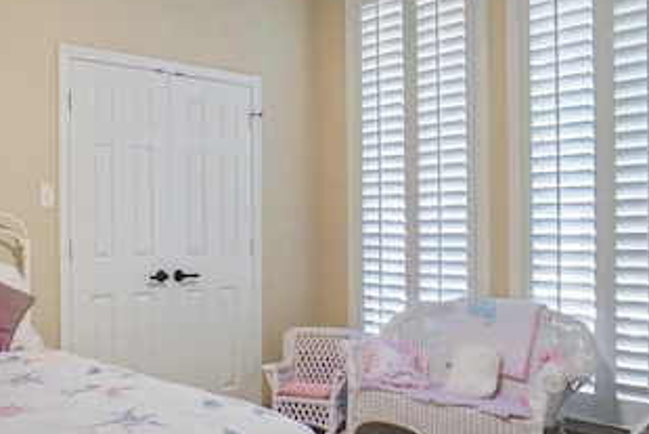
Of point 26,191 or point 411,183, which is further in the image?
point 411,183

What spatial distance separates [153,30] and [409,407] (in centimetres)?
248

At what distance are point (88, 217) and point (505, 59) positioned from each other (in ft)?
7.81

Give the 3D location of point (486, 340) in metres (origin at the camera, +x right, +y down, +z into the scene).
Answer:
(0.79, 0.63, 3.64)

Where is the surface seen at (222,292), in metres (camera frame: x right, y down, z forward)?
(-0.64, 0.47, 4.16)

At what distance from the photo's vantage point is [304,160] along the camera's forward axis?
15.5ft

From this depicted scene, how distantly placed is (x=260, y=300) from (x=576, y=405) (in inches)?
72.8

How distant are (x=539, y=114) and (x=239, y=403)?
249cm

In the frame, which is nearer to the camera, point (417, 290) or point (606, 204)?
point (606, 204)

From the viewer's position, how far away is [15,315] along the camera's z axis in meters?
2.63

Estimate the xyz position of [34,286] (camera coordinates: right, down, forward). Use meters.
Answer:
(-1.47, 0.35, 3.23)

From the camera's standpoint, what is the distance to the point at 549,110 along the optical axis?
3.74m

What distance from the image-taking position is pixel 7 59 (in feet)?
10.4

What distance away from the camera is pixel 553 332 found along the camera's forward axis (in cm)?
354

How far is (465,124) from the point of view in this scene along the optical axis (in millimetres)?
4010

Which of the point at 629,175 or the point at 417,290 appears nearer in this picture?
the point at 629,175

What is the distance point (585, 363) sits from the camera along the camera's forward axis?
333 centimetres

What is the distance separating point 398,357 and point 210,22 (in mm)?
2273

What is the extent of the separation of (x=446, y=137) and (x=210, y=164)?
4.53 feet

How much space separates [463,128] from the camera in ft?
13.2

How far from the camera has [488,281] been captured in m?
3.92
